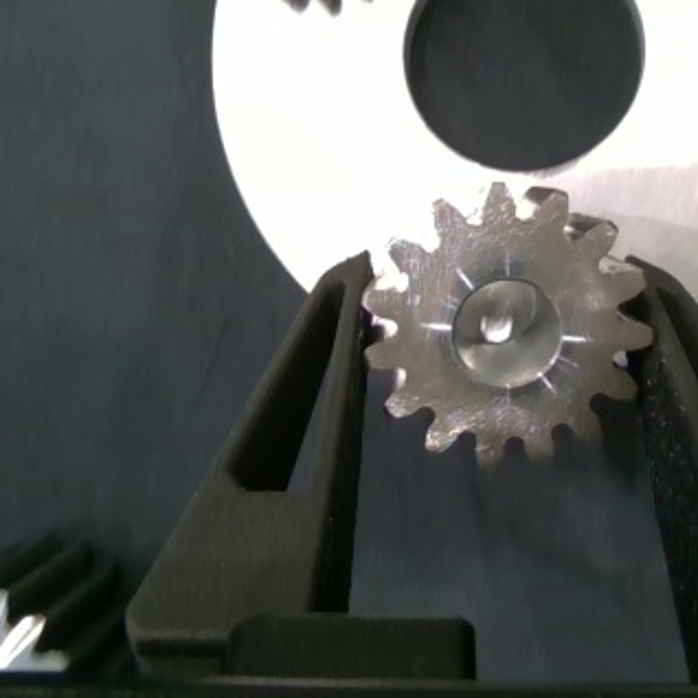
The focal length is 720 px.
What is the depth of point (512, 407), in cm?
10.4
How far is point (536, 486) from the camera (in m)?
0.167
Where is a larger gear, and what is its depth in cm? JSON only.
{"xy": [514, 332], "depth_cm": 10.3}
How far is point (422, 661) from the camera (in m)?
0.060
